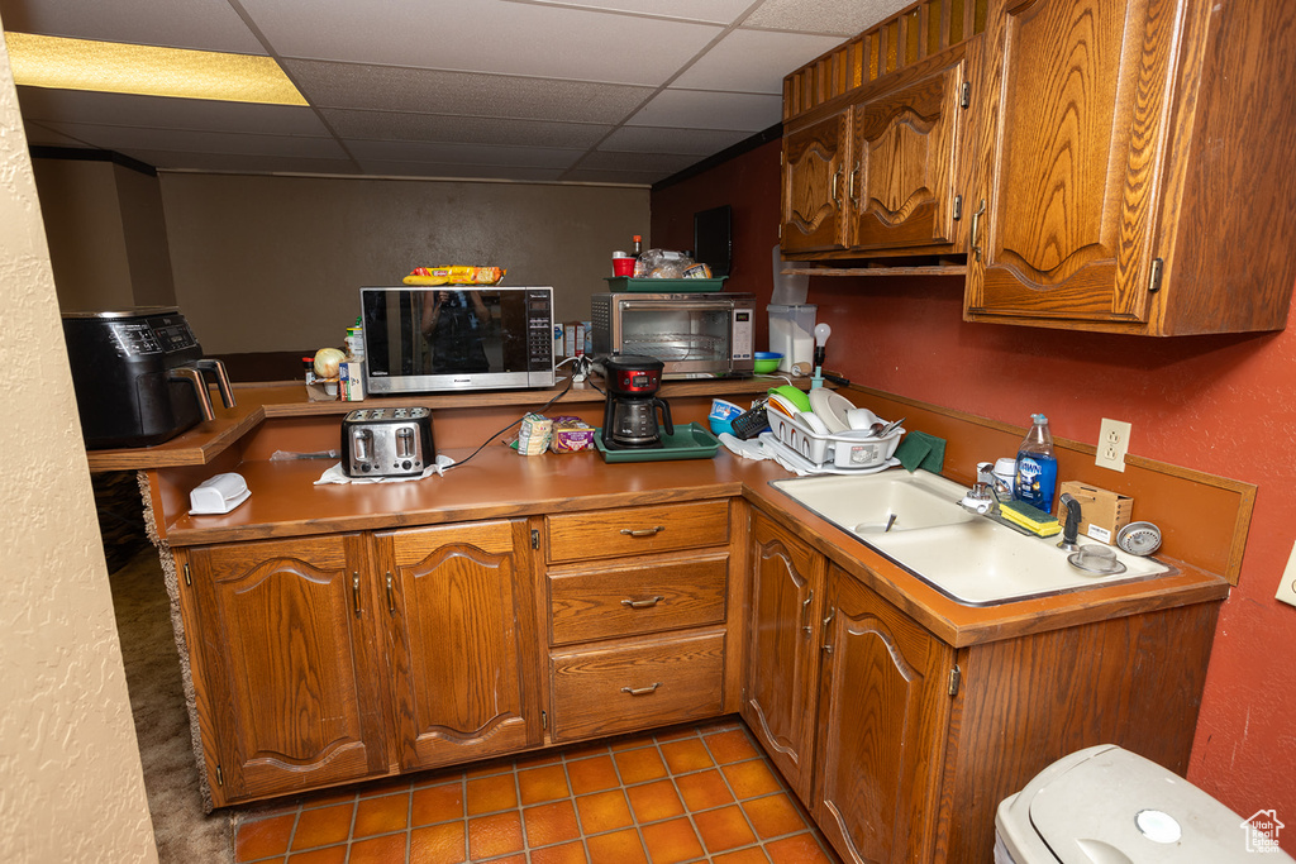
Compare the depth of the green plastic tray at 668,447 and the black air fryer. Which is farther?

the green plastic tray

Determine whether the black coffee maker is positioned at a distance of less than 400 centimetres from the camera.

yes

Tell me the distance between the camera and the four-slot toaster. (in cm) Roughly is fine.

229 centimetres

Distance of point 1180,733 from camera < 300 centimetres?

yes

